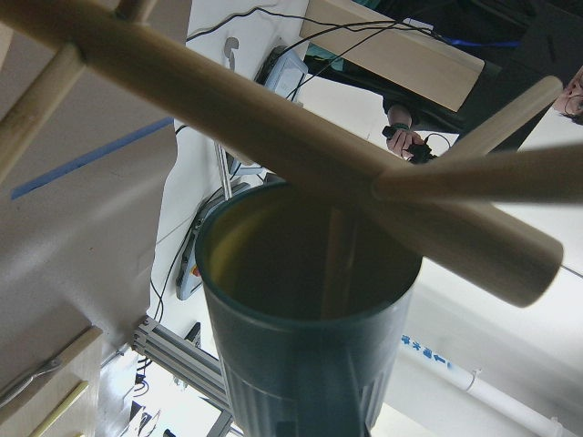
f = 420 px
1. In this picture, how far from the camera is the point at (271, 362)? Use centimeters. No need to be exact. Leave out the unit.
13
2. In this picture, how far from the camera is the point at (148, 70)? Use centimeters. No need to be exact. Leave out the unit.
14
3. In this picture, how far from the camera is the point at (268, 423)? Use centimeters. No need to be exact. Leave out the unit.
15
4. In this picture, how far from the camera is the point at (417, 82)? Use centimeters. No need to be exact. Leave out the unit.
92
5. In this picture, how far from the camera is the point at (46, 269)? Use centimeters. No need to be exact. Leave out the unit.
40
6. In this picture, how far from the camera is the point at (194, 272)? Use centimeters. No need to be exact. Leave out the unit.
104
